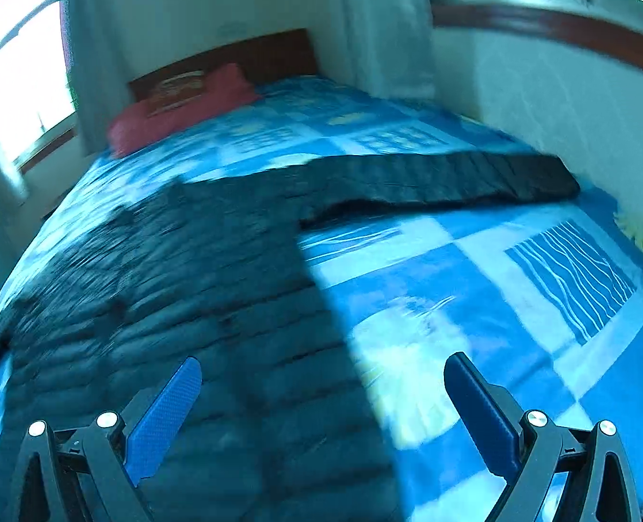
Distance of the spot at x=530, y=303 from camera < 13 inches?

Yes

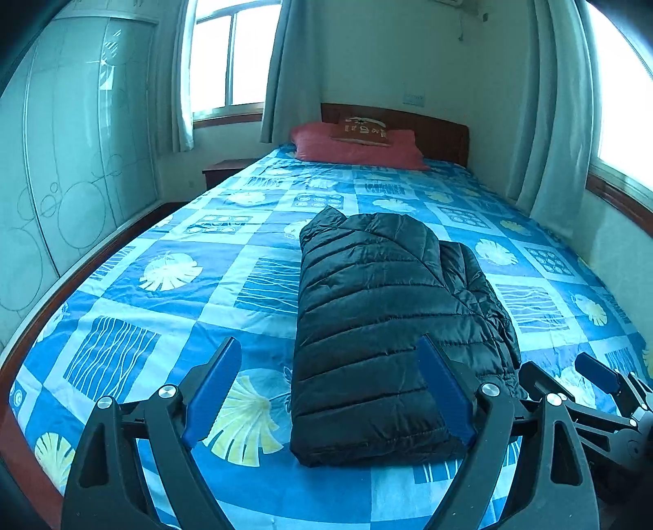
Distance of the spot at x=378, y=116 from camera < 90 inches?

Yes

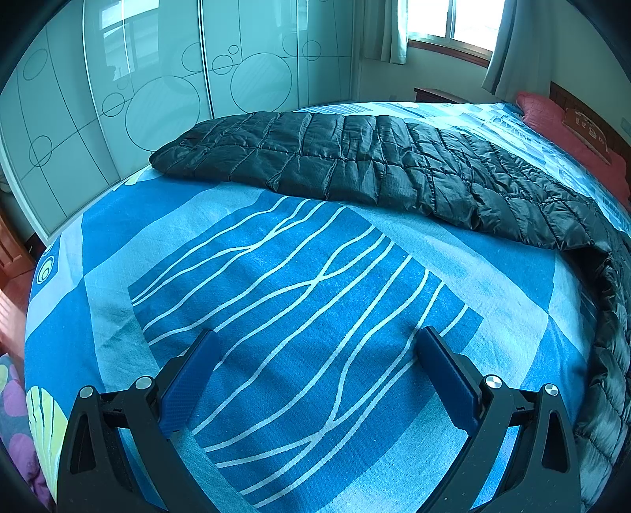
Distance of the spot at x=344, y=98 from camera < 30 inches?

No

